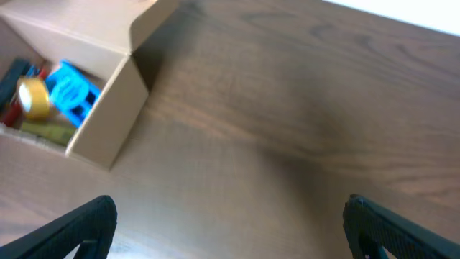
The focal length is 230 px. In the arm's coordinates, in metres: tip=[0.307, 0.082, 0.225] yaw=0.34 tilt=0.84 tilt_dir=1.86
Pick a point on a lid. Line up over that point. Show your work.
Lid: at (113, 24)
Where the gripper would land: (218, 225)
Error right in the image ≈ -0.146 m
Error up in the image ≈ 0.241 m
Image right, in the arm's axes = (cos(yaw), sin(yaw)) = (cos(0.34), sin(0.34)) = (0.943, 0.333)
Image up, in the arm's axes = (-sin(yaw), cos(yaw)) = (-0.333, 0.943)
Move = error right × image right + error up × image up = -0.146 × (0.943, 0.333) + 0.241 × (-0.333, 0.943) = (-0.218, 0.179) m
Target = tip + move = (0.307, 0.082) + (-0.218, 0.179) = (0.089, 0.261) m
Distance to move = √((-0.218)² + 0.179²) = 0.282 m
Lined up before the move (within 0.02 m)? 0.282 ≥ 0.02, so no
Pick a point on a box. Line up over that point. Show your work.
Box: at (87, 32)
Where the gripper would land: (218, 225)
Error right in the image ≈ -0.174 m
Error up in the image ≈ 0.222 m
Image right, in the arm's axes = (cos(yaw), sin(yaw)) = (cos(0.34), sin(0.34)) = (0.943, 0.333)
Image up, in the arm's axes = (-sin(yaw), cos(yaw)) = (-0.333, 0.943)
Move = error right × image right + error up × image up = -0.174 × (0.943, 0.333) + 0.222 × (-0.333, 0.943) = (-0.238, 0.151) m
Target = tip + move = (0.307, 0.082) + (-0.238, 0.151) = (0.069, 0.233) m
Distance to move = √((-0.238)² + 0.151²) = 0.282 m
Lined up before the move (within 0.02 m)? 0.282 ≥ 0.02, so no
